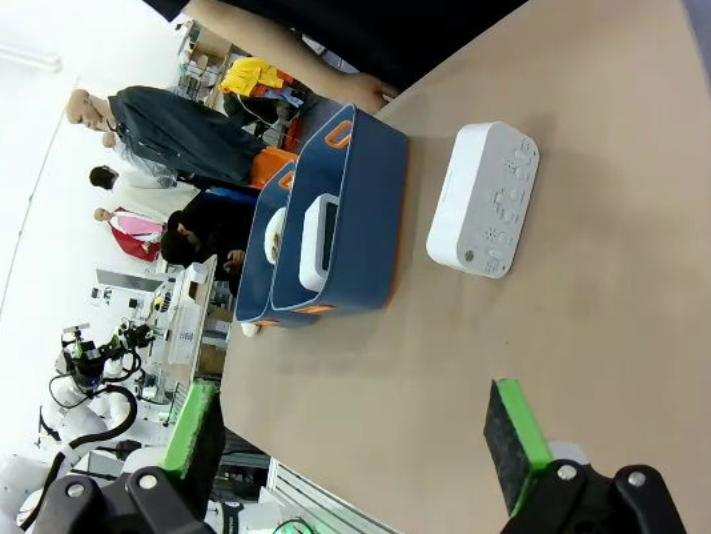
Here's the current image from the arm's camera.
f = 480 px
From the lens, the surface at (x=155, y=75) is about 4.16 meters away.
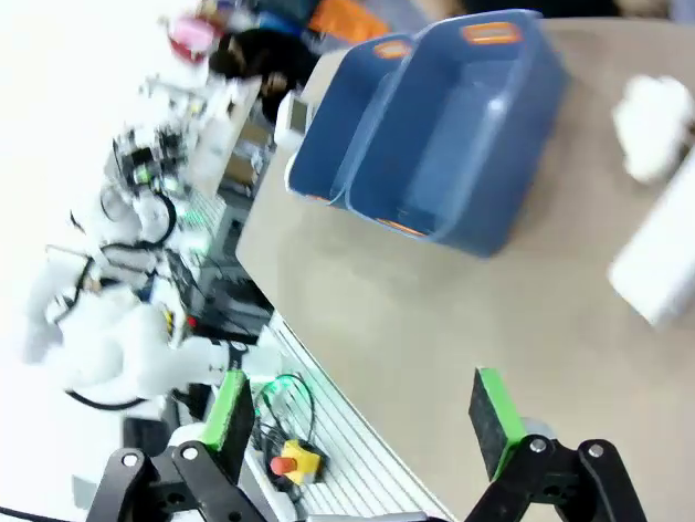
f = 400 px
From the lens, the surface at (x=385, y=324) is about 0.52 meters away.
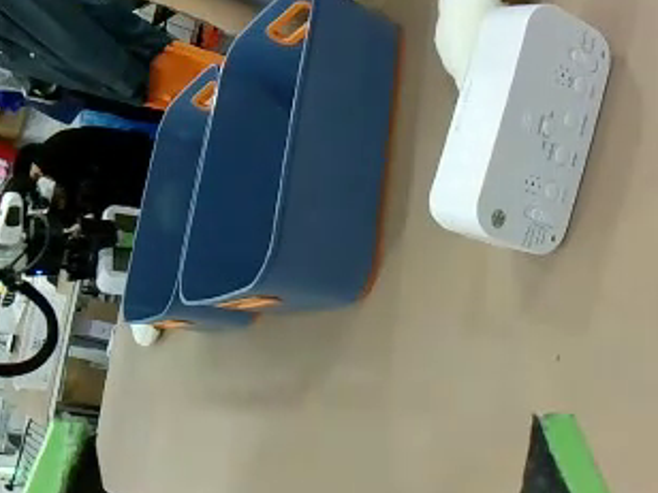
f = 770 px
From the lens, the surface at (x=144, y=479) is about 0.95 meters away.
